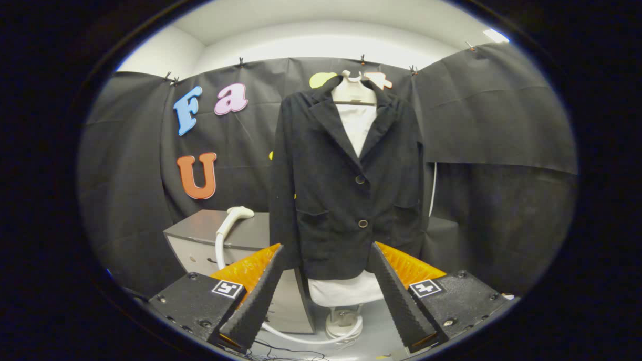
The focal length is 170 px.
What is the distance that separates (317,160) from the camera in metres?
0.388

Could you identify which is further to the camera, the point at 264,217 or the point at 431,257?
the point at 431,257

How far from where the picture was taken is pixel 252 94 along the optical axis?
2.527 ft

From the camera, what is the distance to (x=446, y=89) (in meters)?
0.585

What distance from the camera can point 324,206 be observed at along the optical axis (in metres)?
0.388

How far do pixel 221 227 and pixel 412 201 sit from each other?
590 millimetres

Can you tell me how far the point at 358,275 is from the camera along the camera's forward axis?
0.391 metres

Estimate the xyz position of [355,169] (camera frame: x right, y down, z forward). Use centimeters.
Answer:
(8.1, -3.0, 38.9)

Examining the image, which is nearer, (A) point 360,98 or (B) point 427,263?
(A) point 360,98

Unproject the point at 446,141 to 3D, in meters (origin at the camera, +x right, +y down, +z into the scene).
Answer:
(0.654, -0.237, 0.681)

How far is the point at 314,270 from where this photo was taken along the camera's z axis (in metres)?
0.400

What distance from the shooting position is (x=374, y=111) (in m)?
0.415

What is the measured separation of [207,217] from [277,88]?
2.720 ft

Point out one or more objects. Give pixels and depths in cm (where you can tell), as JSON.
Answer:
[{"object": "grey cabinet", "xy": [241, 235], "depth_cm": 47.3}, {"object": "dark jacket", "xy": [346, 183], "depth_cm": 39.2}, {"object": "hanger", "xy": [354, 91]}]

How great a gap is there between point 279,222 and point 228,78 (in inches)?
40.20

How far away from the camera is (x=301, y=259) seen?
0.413m

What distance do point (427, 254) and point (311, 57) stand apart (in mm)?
1621

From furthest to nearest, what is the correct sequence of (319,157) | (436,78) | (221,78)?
1. (221,78)
2. (436,78)
3. (319,157)
